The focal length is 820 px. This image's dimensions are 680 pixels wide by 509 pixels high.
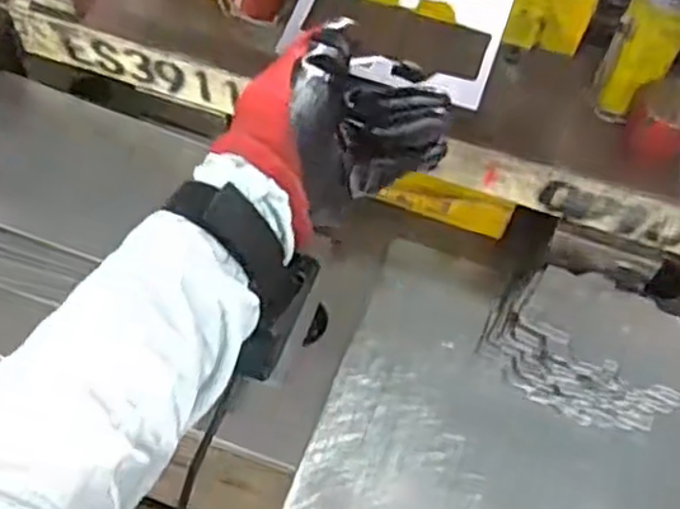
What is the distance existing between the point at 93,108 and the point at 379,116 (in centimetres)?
28.8

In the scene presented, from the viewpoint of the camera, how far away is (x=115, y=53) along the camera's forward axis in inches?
23.77

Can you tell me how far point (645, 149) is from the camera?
21.20 inches

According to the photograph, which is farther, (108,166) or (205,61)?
(108,166)

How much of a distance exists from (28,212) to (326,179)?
30.2 centimetres

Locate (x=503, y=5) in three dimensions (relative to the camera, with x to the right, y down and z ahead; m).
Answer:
(0.097, -0.147, 0.492)

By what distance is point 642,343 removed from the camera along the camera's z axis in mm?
568

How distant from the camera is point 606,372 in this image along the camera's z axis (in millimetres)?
565

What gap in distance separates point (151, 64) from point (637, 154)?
343 mm

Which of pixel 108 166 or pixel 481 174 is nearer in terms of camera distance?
pixel 481 174

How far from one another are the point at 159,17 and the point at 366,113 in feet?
0.728

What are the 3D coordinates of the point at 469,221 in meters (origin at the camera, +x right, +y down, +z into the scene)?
(0.100, -0.025, 0.639)

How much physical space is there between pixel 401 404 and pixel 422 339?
5.5cm

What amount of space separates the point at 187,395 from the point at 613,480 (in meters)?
0.363

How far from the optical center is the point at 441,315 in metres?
0.635

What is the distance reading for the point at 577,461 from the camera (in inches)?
23.08

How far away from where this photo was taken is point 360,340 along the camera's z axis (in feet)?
2.029

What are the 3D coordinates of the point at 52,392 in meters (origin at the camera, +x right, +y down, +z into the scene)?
(-0.112, 0.054, 0.312)

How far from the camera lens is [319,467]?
1.876 ft

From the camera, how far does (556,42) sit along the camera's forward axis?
0.583m

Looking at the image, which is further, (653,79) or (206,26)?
(206,26)
